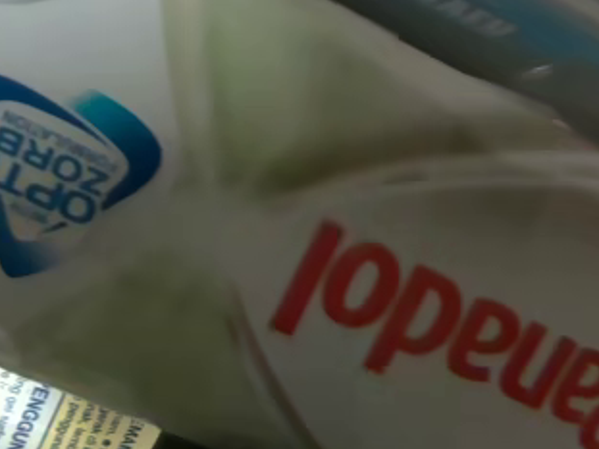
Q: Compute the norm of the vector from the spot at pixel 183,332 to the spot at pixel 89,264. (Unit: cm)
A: Just about 1.2 cm.
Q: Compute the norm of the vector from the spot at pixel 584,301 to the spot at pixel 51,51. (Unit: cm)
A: Just about 5.9 cm.
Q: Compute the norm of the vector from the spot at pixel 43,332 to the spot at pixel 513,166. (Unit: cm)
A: Just about 4.9 cm.
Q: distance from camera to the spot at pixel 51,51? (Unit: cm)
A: Depth: 5.1 cm.
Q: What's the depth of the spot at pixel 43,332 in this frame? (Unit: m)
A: The spot at pixel 43,332 sits about 0.059 m away.
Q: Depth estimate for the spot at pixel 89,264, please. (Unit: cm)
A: 5.8 cm, roughly.
